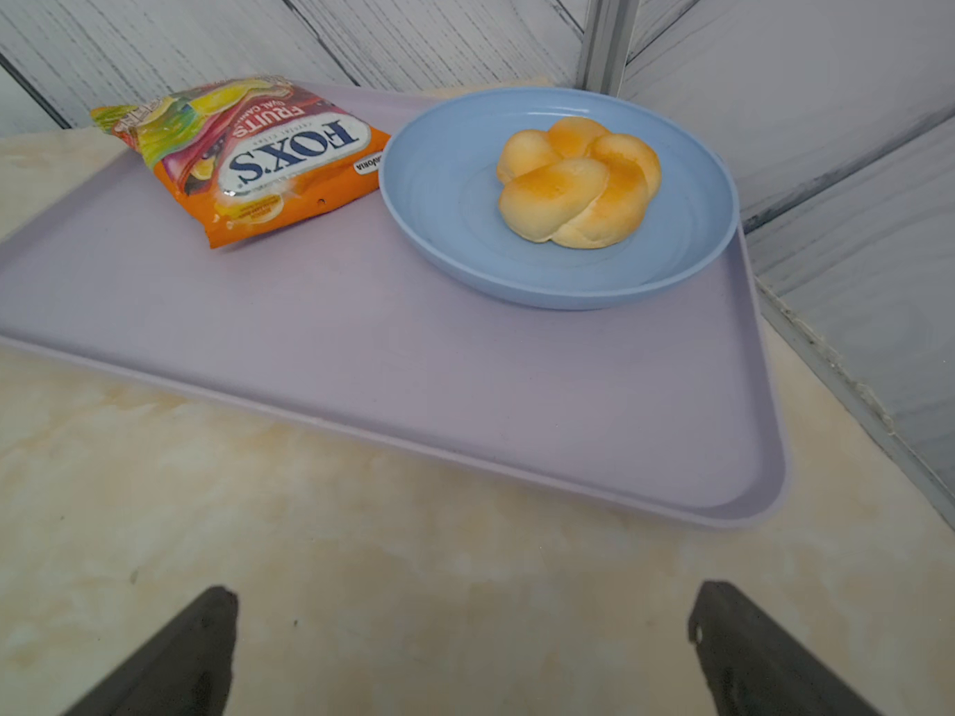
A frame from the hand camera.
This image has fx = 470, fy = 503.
Up/down (gripper camera) from the gripper's centerline to the candy bag located at (259, 163)	up
Up/down (gripper camera) from the gripper's centerline to the bun located at (580, 178)	up
Up/down (gripper camera) from the gripper's centerline to the blue plate located at (439, 207)	up
measured fingertip distance to the lilac tray located at (382, 373)	4 inches
L/R of the bun located at (580, 178) w.r.t. gripper	right
the blue plate located at (439, 207) side relative to gripper (left/right)	left
the blue plate located at (439, 207) ahead of fingertips along the gripper's pointing direction	8 inches
left/right shift for the candy bag located at (259, 163)	4 inches left
